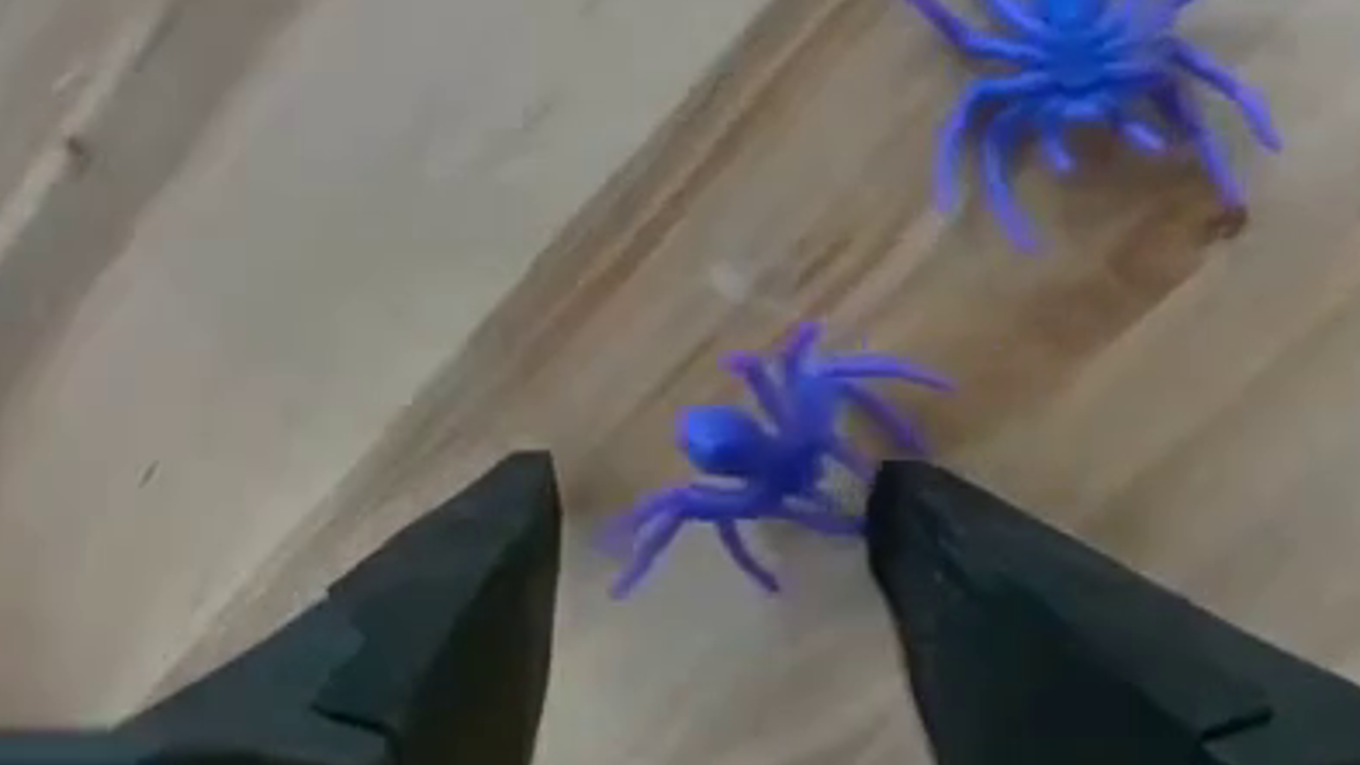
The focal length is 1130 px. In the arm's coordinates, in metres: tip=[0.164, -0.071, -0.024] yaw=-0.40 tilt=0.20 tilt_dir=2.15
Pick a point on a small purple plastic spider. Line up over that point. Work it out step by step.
Small purple plastic spider: at (756, 448)
Where the gripper would land: (743, 513)
Gap right in the image ≈ 0.002 m
Gap up in the image ≈ 0.008 m
Image right, in the arm's axes = (cos(yaw), sin(yaw)) = (cos(-0.40), sin(-0.40)) = (0.921, -0.389)
Image up, in the arm's axes = (-sin(yaw), cos(yaw)) = (0.389, 0.921)
Move = gap right × image right + gap up × image up = 0.002 × (0.921, -0.389) + 0.008 × (0.389, 0.921) = (0.005, 0.007) m
New position = tip + move = (0.164, -0.071) + (0.005, 0.007) = (0.169, -0.064) m
Distance to move = √(0.005² + 0.007²) = 0.009 m
Lined up to begin with (within 0.02 m)? 0.009 < 0.02, so yes
